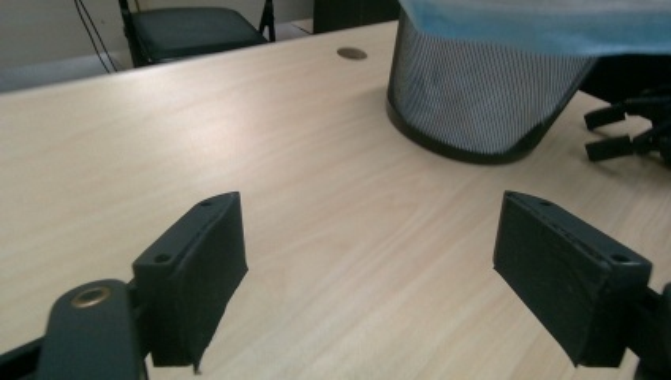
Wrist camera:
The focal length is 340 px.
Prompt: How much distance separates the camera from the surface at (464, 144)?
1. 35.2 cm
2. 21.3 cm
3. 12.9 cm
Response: 1

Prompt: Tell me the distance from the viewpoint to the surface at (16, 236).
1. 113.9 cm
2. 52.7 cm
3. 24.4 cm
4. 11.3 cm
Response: 3

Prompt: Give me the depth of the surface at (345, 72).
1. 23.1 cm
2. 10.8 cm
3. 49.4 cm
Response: 3

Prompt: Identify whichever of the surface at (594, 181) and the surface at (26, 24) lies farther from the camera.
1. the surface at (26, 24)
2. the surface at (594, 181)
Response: 1

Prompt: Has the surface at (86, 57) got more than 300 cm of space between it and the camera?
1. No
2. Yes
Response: 1

